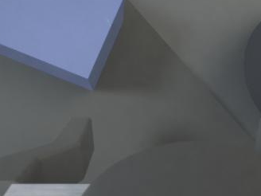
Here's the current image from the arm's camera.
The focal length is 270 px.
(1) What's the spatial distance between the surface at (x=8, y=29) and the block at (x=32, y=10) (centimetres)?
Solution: 1.3 cm
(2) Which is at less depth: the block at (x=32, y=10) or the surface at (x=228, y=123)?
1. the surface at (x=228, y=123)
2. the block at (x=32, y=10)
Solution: 2
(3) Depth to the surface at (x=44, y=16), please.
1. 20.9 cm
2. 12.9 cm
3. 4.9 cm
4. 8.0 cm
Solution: 2
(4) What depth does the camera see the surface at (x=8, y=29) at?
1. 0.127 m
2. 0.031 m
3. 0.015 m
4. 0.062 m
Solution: 1
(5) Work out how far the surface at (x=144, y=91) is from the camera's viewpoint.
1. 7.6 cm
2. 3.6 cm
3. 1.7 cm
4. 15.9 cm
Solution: 4
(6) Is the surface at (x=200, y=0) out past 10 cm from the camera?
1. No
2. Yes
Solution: 2
